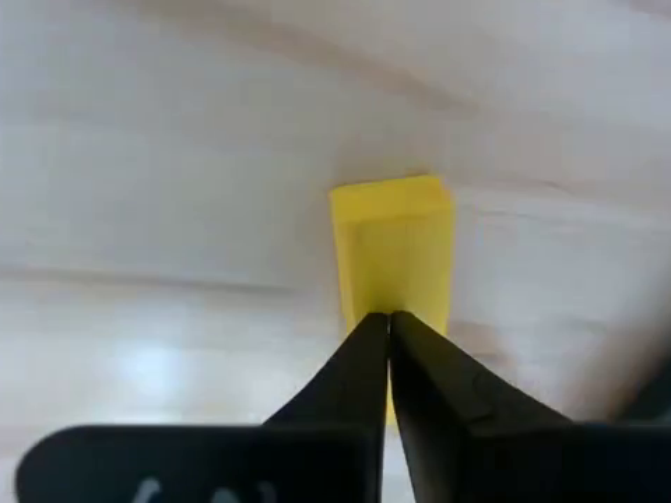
Operator: How far from the camera would you say point (65, 90) is? Answer in cm. Just the number.
Robot: 8.4
Operator: How far from the camera would you say point (280, 295) is? Answer in cm. Just the number.
Robot: 11.8
Operator: How far from the camera would you say point (597, 87) is? Answer in cm. Just the number.
Robot: 9.9
Operator: How far from the camera would you say point (590, 49) is? Answer in cm. Just the number.
Robot: 9.4
Operator: How far from the camera would you say point (71, 319) is? Answer in cm. Just the number.
Robot: 11.3
Operator: How far from the camera would you say point (512, 151) is? Answer in cm. Just the number.
Robot: 10.4
Operator: What is the distance between the camera and point (67, 440)? Answer in cm. Just the number.
Robot: 3.5
